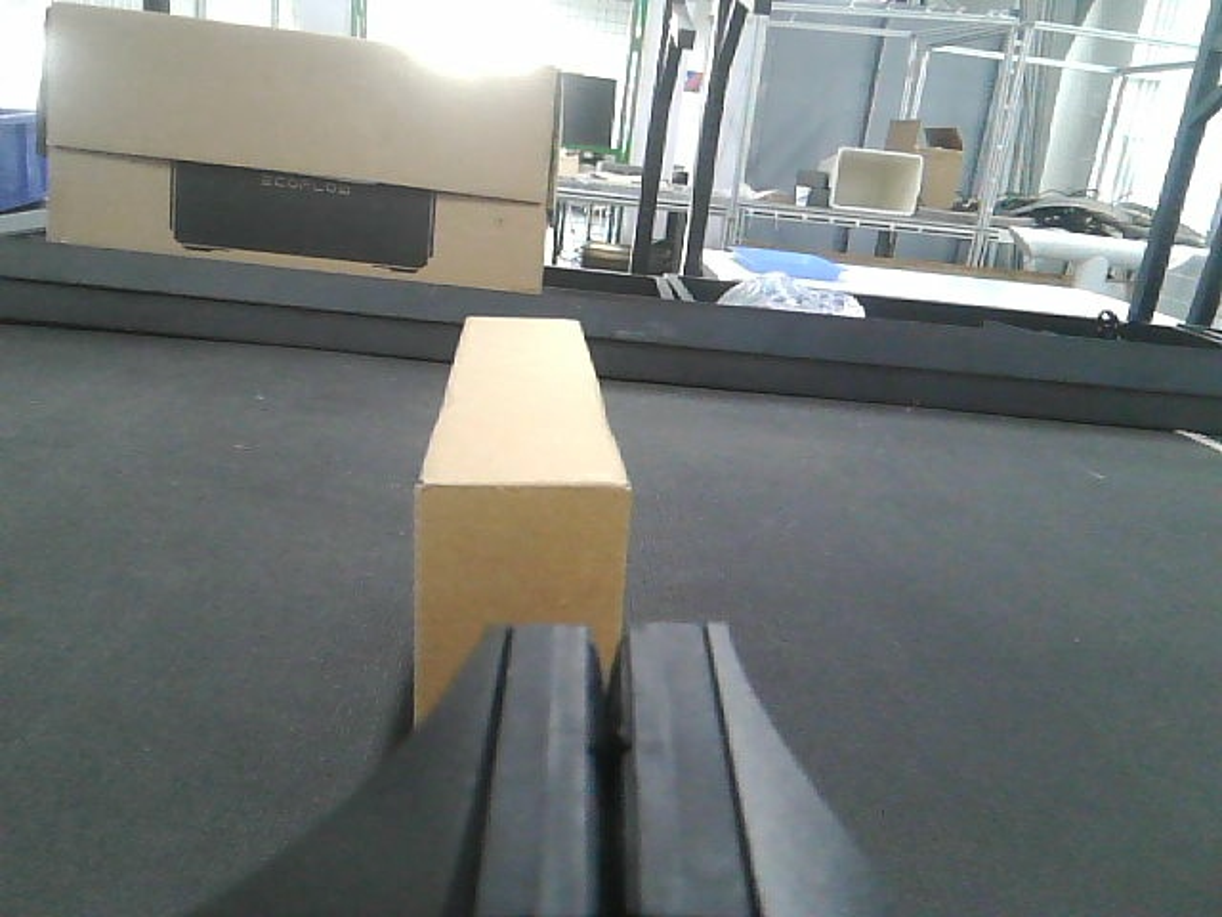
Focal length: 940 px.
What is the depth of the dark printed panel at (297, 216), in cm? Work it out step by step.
Physical size ≈ 24.7 cm
Opposite edges: (174, 203), (432, 231)
Apparent size = √((432 - 174)² + (231 - 203)²) = 260 px
Distance = focal length · physical size / apparent size = 940 · 24.7 / 260 = 89.3 cm
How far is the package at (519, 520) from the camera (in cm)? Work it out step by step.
Physical size ≈ 5.2 cm
Opposite edges: (415, 520), (628, 522)
Apparent size = √((628 - 415)² + (522 - 520)²) = 213 px
Distance = focal length · physical size / apparent size = 940 · 5.2 / 213 = 22.9 cm
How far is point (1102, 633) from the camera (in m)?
0.533
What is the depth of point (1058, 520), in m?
0.699
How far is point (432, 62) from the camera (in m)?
0.896
